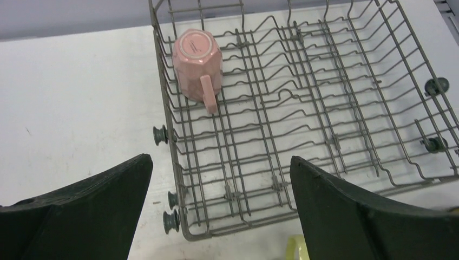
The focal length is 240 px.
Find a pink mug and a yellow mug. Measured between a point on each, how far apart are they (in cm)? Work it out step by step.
Pink mug: at (196, 53), depth ≈ 33.4 cm
Yellow mug: at (295, 243), depth ≈ 30.2 cm
Gap in the image plane ≈ 28.8 cm
Depth gap = 33.4 − 30.2 = 3.2 cm
Straight-line distance = √(gap in the image plane² + depth gap²) = √(28.8² + 3.2²) = 29.0 cm
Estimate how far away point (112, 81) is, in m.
0.441
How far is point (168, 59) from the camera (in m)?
0.464
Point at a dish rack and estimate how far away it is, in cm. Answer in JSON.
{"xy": [332, 98], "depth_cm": 46.2}
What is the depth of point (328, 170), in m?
0.421
